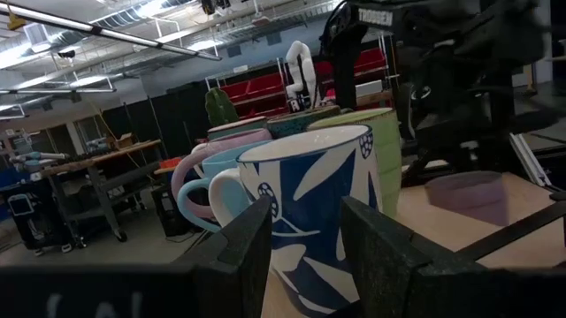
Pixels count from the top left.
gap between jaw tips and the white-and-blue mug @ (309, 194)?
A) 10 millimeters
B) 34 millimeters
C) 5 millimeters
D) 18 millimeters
B)
